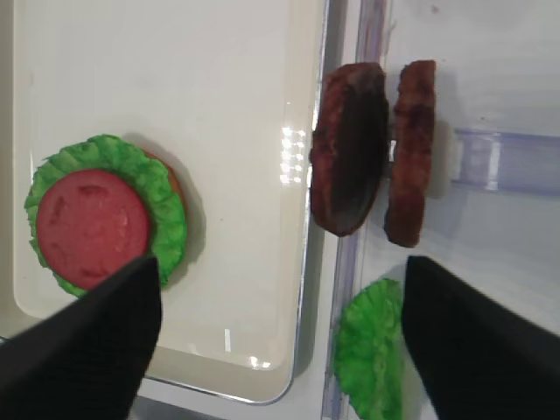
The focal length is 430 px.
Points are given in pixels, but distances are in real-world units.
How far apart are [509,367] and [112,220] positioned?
0.865 feet

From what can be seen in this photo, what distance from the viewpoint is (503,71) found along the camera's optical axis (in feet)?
0.80

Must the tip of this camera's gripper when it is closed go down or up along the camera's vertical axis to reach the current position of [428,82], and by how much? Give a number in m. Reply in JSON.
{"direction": "up", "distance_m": 0.073}

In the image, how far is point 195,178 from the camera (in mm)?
299

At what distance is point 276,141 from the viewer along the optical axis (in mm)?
282

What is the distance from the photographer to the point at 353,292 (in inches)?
11.11

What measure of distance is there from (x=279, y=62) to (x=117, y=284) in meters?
0.21

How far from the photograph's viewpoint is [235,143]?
0.947 ft

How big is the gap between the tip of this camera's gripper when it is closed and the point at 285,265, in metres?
0.17

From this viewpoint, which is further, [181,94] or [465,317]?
[181,94]

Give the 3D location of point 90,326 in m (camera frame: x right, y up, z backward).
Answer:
(-0.037, -0.025, -0.082)

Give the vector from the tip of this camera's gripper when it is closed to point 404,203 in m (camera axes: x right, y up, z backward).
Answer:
(0.052, 0.022, -0.057)

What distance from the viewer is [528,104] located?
0.24 meters

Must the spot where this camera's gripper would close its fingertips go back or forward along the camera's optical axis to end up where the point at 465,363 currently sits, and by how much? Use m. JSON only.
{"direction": "back", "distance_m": 0.036}

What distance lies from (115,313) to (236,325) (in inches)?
8.80

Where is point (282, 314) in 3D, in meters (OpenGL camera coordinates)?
(0.000, -0.082, -0.296)

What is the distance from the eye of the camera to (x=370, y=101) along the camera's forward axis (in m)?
0.21

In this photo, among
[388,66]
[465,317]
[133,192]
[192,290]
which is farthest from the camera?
[192,290]

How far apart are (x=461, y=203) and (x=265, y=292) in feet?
0.46

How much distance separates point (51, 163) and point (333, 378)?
0.805 feet

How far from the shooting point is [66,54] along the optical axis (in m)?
0.32

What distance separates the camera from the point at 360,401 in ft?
0.87

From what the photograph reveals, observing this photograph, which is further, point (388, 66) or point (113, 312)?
point (388, 66)

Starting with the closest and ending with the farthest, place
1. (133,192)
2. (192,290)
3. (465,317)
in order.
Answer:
(465,317) < (133,192) < (192,290)

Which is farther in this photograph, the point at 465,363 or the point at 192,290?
the point at 192,290

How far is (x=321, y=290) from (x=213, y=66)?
0.546 feet

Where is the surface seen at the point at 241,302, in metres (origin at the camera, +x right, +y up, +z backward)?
(-0.029, -0.075, -0.302)
